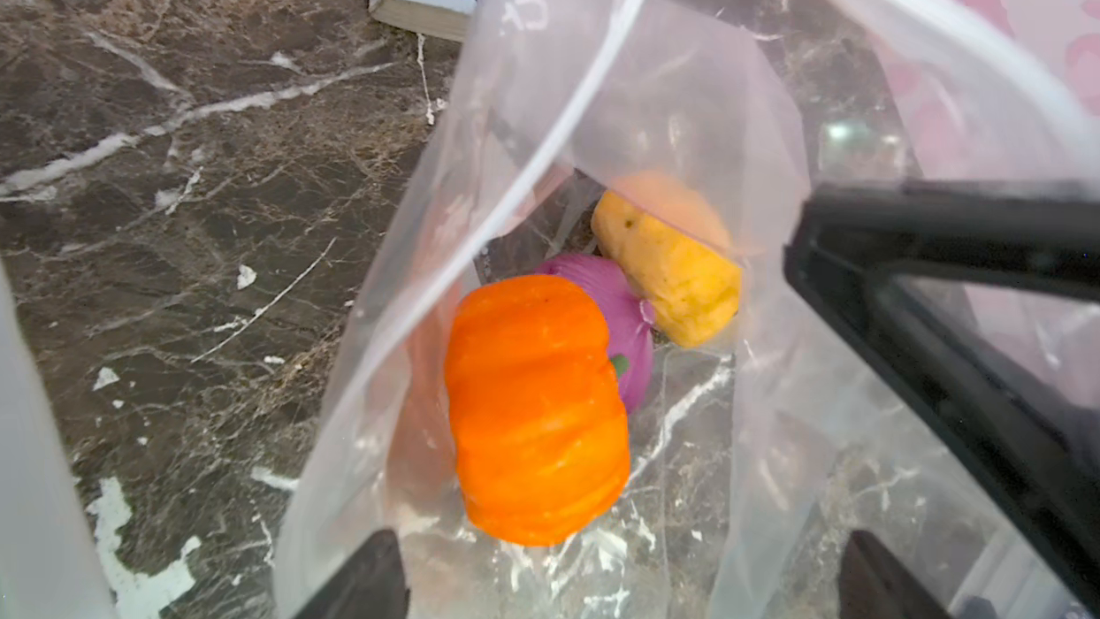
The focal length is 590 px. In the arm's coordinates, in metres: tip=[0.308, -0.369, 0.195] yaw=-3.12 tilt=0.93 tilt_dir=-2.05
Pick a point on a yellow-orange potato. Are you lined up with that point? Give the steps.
Yellow-orange potato: pixel (668, 263)
Spot straight below the gripper: (362, 486)
Error right in the picture: about 0.114 m
Error up in the picture: about 0.090 m
Picture right, in the arm's axes = (cos(yaw), sin(yaw)) = (cos(-3.12), sin(-3.12)) = (-1.000, -0.022)
Picture up, in the arm's axes = (-sin(yaw), cos(yaw)) = (0.022, -1.000)
Move = error right * picture right + error up * picture up = 0.114 * (-1.000, -0.022) + 0.090 * (0.022, -1.000) = (-0.112, -0.093) m
Goal = tip + move = (0.308, -0.369) + (-0.112, -0.093) = (0.196, -0.462) m
Length of the move = sqrt((-0.112)^2 + (-0.093)^2) = 0.146 m
Lined up (within 0.02 m)? 0.146 >= 0.02, so no
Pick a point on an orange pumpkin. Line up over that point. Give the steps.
Orange pumpkin: pixel (533, 407)
Spot straight below the gripper: (362, 486)
Error right in the picture: about 0.025 m
Error up in the picture: about 0.025 m
Picture right, in the arm's axes = (cos(yaw), sin(yaw)) = (cos(-3.12), sin(-3.12)) = (-1.000, -0.022)
Picture up, in the arm's axes = (-sin(yaw), cos(yaw)) = (0.022, -1.000)
Move = error right * picture right + error up * picture up = 0.025 * (-1.000, -0.022) + 0.025 * (0.022, -1.000) = (-0.024, -0.026) m
Goal = tip + move = (0.308, -0.369) + (-0.024, -0.026) = (0.284, -0.395) m
Length of the move = sqrt((-0.024)^2 + (-0.026)^2) = 0.035 m
Already lined up (within 0.02 m)? 0.035 >= 0.02, so no
